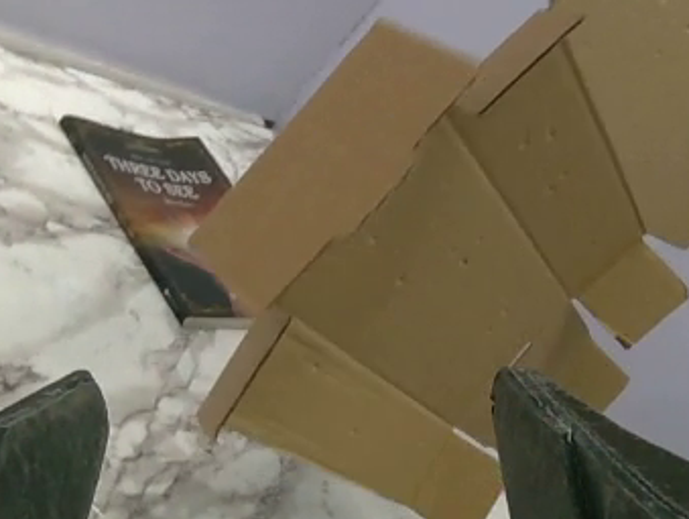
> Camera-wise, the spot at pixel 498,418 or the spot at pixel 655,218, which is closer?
spot at pixel 498,418
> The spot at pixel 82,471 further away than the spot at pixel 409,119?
No
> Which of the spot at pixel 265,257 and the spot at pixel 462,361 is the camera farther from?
spot at pixel 462,361
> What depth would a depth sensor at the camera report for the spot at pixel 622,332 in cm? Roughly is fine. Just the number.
41
